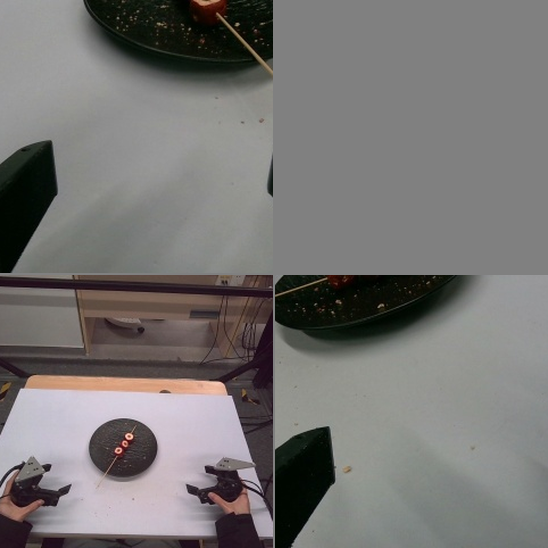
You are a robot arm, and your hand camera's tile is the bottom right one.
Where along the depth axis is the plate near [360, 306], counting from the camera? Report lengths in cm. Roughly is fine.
22 cm
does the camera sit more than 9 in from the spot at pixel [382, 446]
No
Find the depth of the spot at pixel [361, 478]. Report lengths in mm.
132 mm
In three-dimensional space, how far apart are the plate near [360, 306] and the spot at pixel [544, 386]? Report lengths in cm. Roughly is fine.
16 cm
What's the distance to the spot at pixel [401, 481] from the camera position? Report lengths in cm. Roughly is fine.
12 cm
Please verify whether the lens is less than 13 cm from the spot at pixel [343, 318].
No
